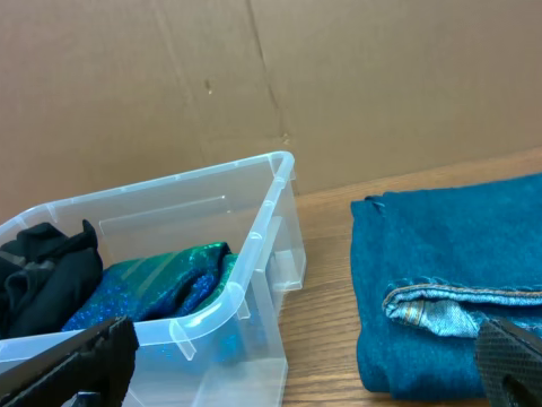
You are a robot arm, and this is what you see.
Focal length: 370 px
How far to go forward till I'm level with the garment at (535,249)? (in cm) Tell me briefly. The garment at (535,249): 18.7 centimetres.
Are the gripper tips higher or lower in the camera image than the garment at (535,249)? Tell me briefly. The gripper tips are lower in the camera image.
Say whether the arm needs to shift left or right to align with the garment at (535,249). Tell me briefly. Right, I think.
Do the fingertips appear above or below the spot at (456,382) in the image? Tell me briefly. In the image, the fingertips are above the spot at (456,382).
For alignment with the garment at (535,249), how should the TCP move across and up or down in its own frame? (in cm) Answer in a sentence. It's 19.0 centimetres to the right and 8.9 centimetres down.
